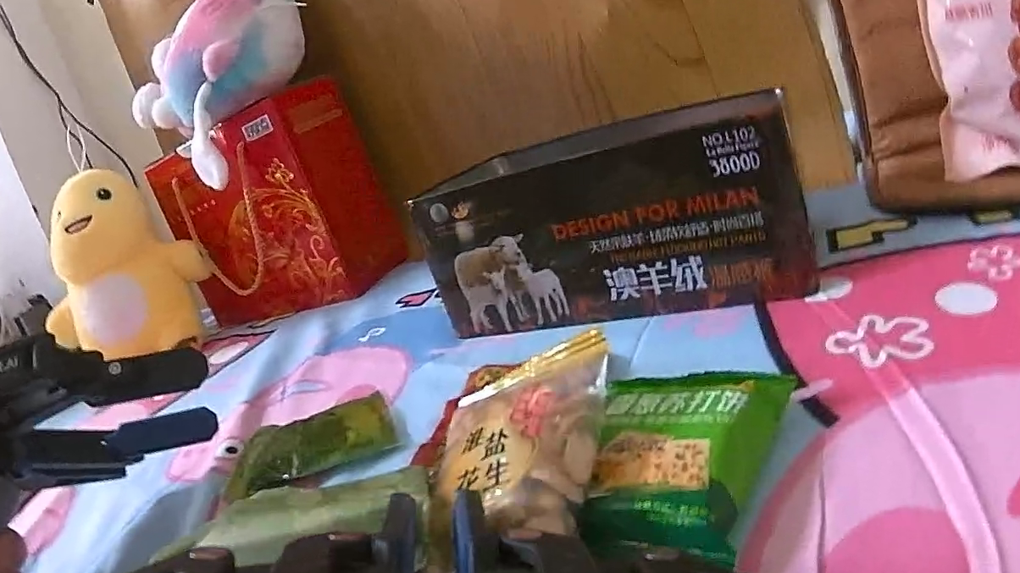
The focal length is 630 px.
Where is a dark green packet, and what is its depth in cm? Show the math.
Location: (360, 428)
Opposite edges: (236, 468), (391, 417)
Size in pixels = √((391 - 236)² + (468 - 417)²) = 163 px
True size ≈ 7.8 cm
Distance from the camera = focal length · true size / size in pixels = 630 · 7.8 / 163 = 30.1 cm
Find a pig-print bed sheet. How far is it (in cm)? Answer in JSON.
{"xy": [944, 486], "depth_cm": 12.2}
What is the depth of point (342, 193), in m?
0.537
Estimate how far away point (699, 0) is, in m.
0.367
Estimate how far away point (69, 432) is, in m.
0.275
